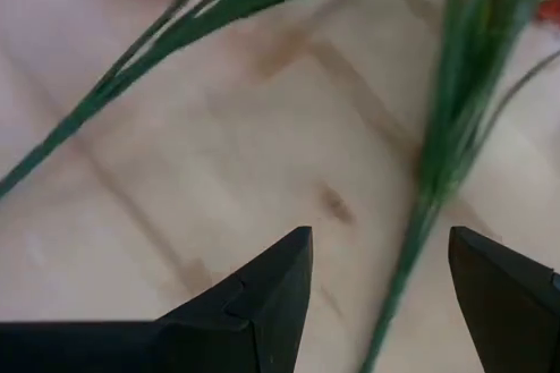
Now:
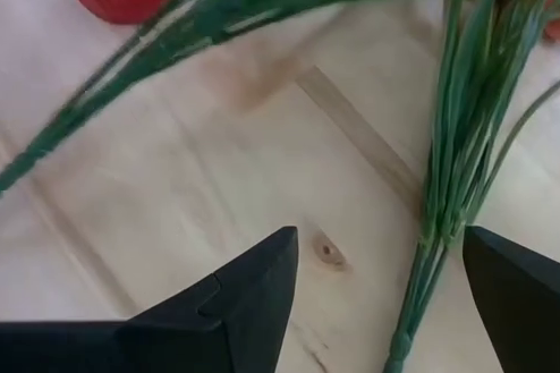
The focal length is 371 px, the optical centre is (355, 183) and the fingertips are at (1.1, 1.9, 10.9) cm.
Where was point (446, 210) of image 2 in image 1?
[440, 172]
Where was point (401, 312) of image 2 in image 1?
[398, 262]
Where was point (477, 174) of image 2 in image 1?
[470, 140]
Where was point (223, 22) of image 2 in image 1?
out of view
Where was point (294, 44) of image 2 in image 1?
[308, 17]
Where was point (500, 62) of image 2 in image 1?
[492, 42]
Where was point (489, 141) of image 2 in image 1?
[481, 112]
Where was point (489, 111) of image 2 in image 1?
[481, 86]
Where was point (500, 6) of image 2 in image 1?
out of view
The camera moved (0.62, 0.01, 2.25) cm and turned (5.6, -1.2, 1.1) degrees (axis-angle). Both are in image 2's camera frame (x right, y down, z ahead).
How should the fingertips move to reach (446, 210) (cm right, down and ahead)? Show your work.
In image 1: (440, 172)
Lens distortion: small
Without the rotation = (440, 172) rotated by (-5.6, 1.2, -1.1) degrees = (448, 207)
Disparity in y = 207 − 210 = -3 px, too small to triangulate
Depth ≈ 14.2 cm
Right of the camera = (x − centre x) × depth / focal length = (446 − 355) × 14.2 / 371 = 3.5 cm
Down from the camera = (y − centre y) × depth / focal length = (210 − 183) × 14.2 / 371 = 1.0 cm
Offset = (right, down, depth) − fingertips = (3.5, 1.0, 14.2) − (1.1, 1.9, 10.9) = (2.4, -0.9, 3.3) cm
Between the fingers? no
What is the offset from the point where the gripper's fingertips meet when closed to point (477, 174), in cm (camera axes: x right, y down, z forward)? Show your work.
In image 1: (470, 140)
Lens distortion: small
Without the rotation = (470, 140) rotated by (-5.6, 1.2, -1.1) degrees = (477, 174)
Disparity in x = 477 − 477 = 0 px, too small to triangulate
Depth ≈ 14.6 cm
Right of the camera = (x − centre x) × depth / focal length = (477 − 355) × 14.6 / 371 = 4.8 cm
Down from the camera = (y − centre y) × depth / focal length = (174 − 183) × 14.6 / 371 = -0.4 cm
Offset = (right, down, depth) − fingertips = (4.8, -0.4, 14.6) − (1.1, 1.9, 10.9) = (3.7, -2.3, 3.7) cm
Between the fingers? no
